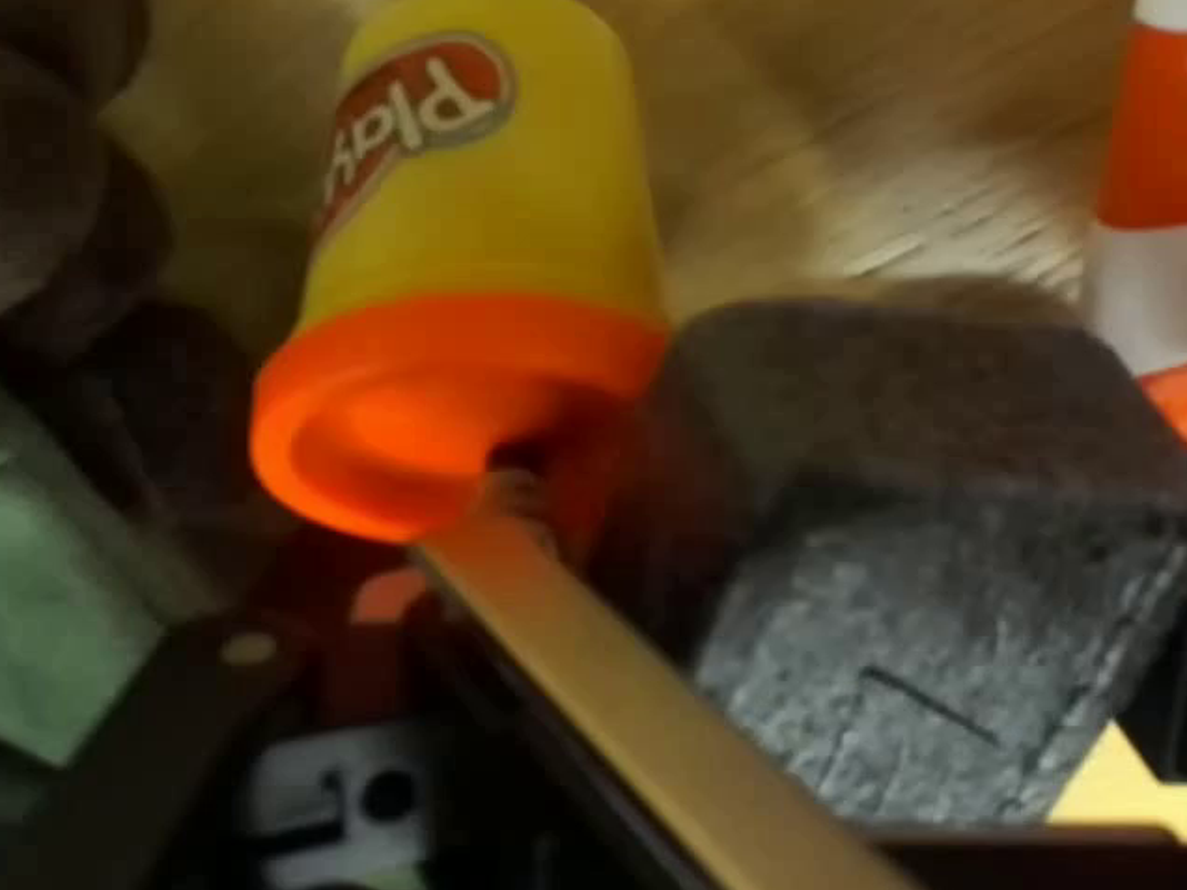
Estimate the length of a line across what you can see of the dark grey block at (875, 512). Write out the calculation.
Actual span ≈ 5.0 cm
Opposite edges: (667, 369), (1129, 688)
Span in the image = √((1129 − 667)² + (688 − 369)²) = 561 px
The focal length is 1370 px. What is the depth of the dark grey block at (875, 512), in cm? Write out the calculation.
Distance = focal length × actual span ÷ span in the image = 1370 × 5.0 ÷ 561 = 12.2 cm
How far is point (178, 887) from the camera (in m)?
0.085
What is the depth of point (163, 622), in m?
0.176
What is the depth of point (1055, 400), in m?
0.125
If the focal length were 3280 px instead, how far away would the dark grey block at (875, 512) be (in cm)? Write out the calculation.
Distance = focal length × actual span ÷ span in the image = 3280 × 5.0 ÷ 561 = 29.2 cm
